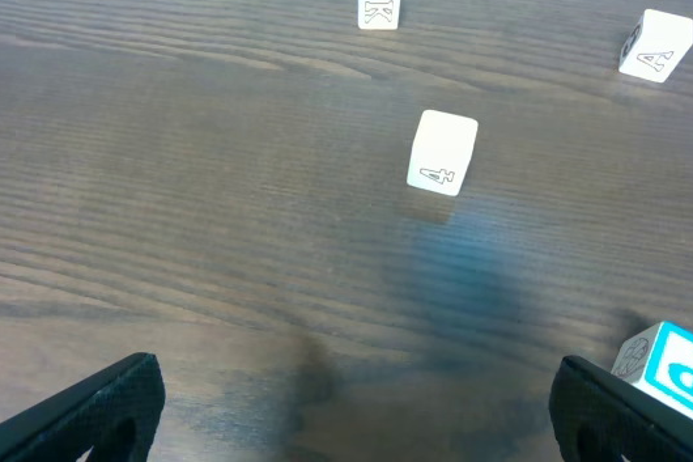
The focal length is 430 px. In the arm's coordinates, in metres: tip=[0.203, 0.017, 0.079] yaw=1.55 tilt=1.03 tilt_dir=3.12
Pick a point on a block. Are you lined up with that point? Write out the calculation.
Block: at (674, 365)
Spot straight below the gripper: (348, 432)
Error right in the picture ≈ 0.122 m
Error up in the picture ≈ 0.020 m
Picture right, in the arm's axes = (cos(yaw), sin(yaw)) = (cos(1.55), sin(1.55)) = (0.021, 1.000)
Picture up, in the arm's axes = (-sin(yaw), cos(yaw)) = (-1.000, 0.021)
Move = error right × picture right + error up × picture up = 0.122 × (0.021, 1.000) + 0.020 × (-1.000, 0.021) = (-0.017, 0.122) m
Goal = tip + move = (0.203, 0.017) + (-0.017, 0.122) = (0.186, 0.139) m
Length of the move = √((-0.017)² + 0.122²) = 0.123 m
Lined up (within 0.02 m)? 0.123 ≥ 0.02, so no
